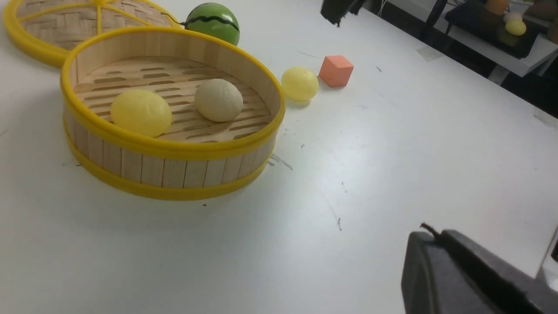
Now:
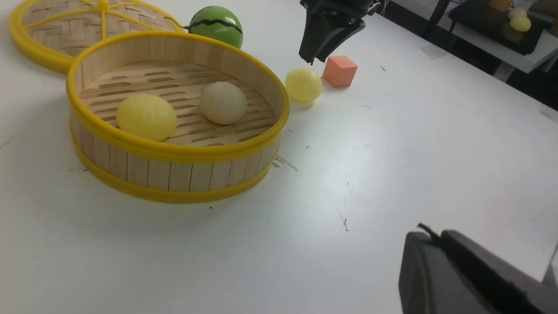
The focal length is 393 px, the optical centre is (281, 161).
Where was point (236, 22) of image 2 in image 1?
[233, 20]
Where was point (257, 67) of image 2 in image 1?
[254, 65]
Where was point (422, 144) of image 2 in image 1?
[417, 145]
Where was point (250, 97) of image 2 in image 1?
[246, 94]
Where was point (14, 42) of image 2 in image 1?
[8, 34]
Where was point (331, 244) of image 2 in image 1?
[325, 243]
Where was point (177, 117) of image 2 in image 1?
[172, 113]
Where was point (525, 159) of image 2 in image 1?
[519, 162]
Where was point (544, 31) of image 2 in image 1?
[539, 35]
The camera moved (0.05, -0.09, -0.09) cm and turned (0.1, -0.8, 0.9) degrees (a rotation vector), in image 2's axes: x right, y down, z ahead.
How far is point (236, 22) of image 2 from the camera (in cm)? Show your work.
Same point in image 1: (233, 20)
Lens distortion: small
With the camera's turn undone = (233, 20) rotated by (-0.1, 0.8, -0.9) degrees = (236, 22)
Disparity in x = 236 - 236 = 0 px, too small to triangulate
Estimated depth ≈ 54.1 cm
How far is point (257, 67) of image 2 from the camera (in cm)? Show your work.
Same point in image 1: (254, 65)
Lens distortion: small
With the camera's turn undone = (254, 65) rotated by (-0.1, 0.8, -0.9) degrees = (258, 66)
Disparity in x = 258 - 257 = 1 px, too small to triangulate
Estimated depth ≈ 47.0 cm
